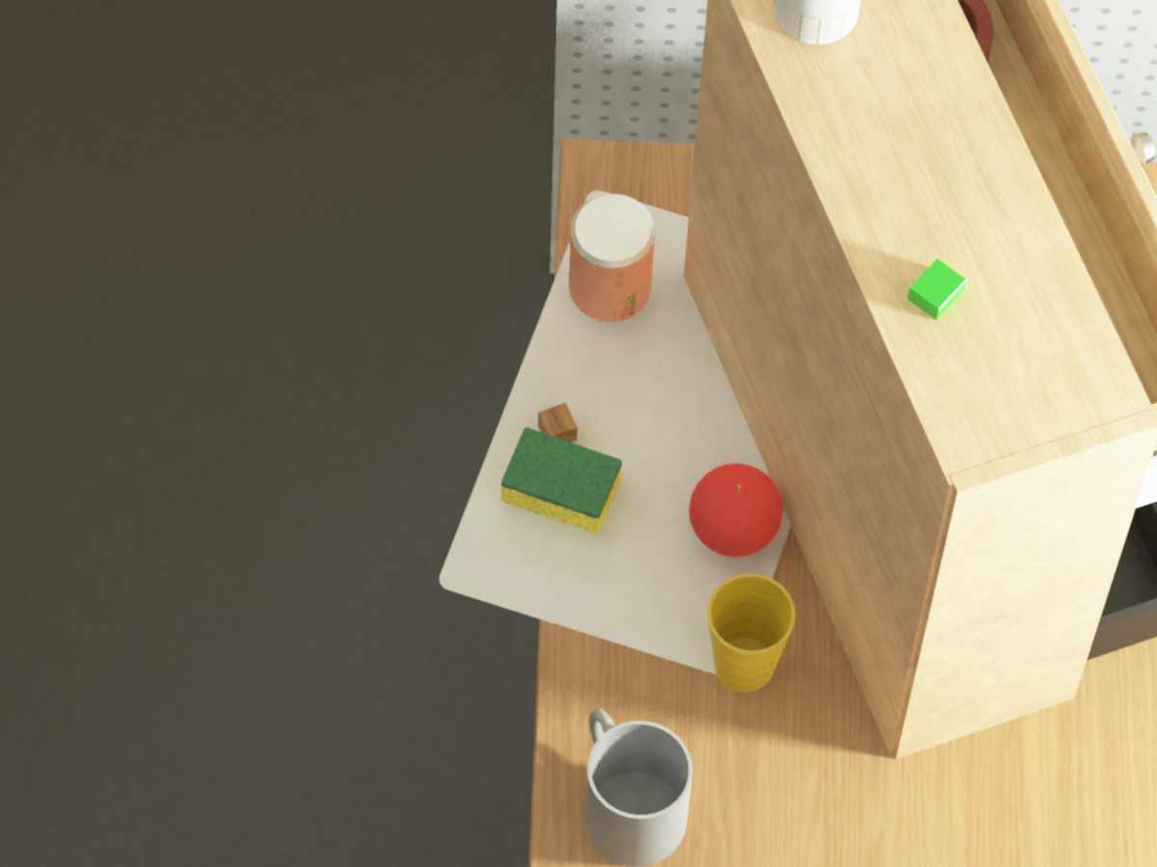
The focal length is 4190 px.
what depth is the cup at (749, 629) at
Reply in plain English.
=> 3.61 metres.
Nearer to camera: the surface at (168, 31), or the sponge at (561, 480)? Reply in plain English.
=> Pretty sure it's the sponge at (561, 480).
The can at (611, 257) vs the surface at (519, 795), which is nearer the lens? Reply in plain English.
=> The can at (611, 257) is closest.
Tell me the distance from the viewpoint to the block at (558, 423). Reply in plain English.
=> 3.68 metres or so.
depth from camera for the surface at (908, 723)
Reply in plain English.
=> 3.51 metres from the camera.
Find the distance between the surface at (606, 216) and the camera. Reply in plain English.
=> The camera is 3.68 metres from the surface at (606, 216).
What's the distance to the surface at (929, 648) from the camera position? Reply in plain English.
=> About 3.37 metres from the camera.
